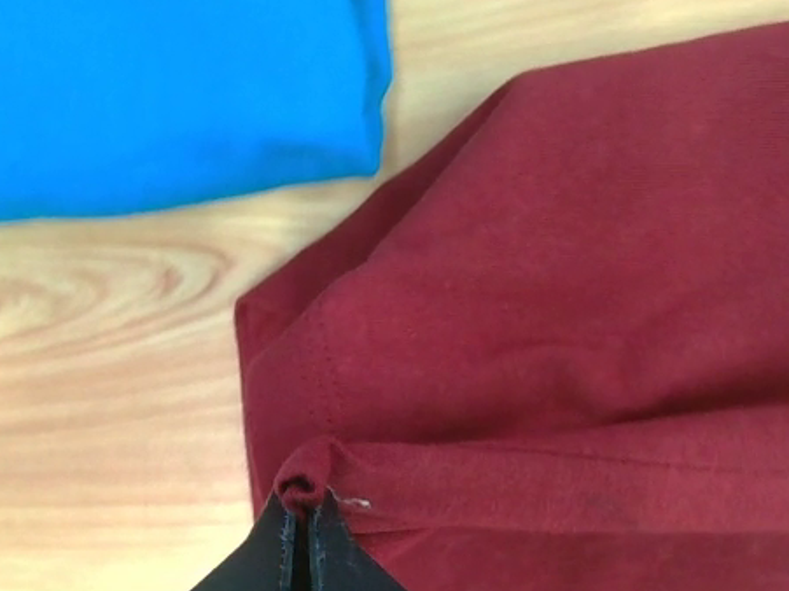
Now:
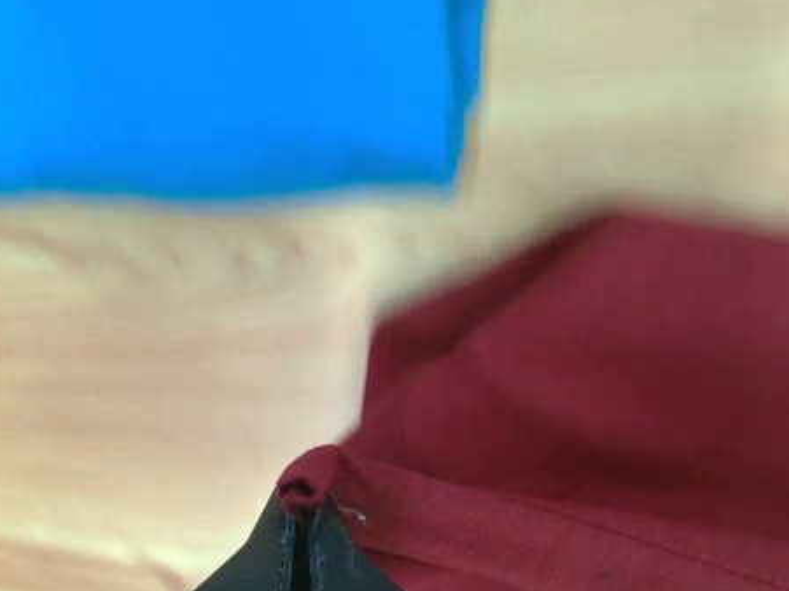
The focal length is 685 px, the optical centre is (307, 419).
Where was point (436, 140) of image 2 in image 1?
[358, 123]
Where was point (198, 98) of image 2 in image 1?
[102, 100]
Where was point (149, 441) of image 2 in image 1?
[86, 481]
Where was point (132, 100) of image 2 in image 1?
[30, 108]
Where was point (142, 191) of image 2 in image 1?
[51, 206]
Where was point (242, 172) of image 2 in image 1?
[157, 175]
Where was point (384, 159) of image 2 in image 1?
[306, 148]
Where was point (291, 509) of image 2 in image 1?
on the gripper
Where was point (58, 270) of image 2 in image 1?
out of view
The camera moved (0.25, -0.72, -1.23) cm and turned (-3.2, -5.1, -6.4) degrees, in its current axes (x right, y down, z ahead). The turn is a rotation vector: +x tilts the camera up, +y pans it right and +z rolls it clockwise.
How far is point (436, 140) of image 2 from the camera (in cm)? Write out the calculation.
Same point in image 1: (358, 123)
Lens distortion: small
With the camera's turn undone = (358, 123) rotated by (3.2, 5.1, 6.4) degrees = (458, 84)
Disparity in y = 84 - 140 = -56 px
Pixels from centre = 84 - 419 = -335 px
Depth = (focal length * move down - pixels from centre * move ahead) / disparity = (685 * (-0.72) - (-335) * (-1.23)) / (-56) = (-493.2 - 412.05) / (-56) = -905.25 / (-56) = 16.2 cm
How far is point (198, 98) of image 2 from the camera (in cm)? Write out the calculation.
Same point in image 1: (102, 100)
Lens distortion: small
With the camera's turn undone = (102, 100) rotated by (3.2, 5.1, 6.4) degrees = (201, 41)
Disparity in y = 41 - 98 = -57 px
Pixels from centre = 41 - 419 = -378 px
Depth = (focal length * move down - pixels from centre * move ahead) / disparity = (685 * (-0.72) - (-378) * (-1.23)) / (-57) = (-493.2 - 464.94) / (-57) = -958.14 / (-57) = 16.8 cm
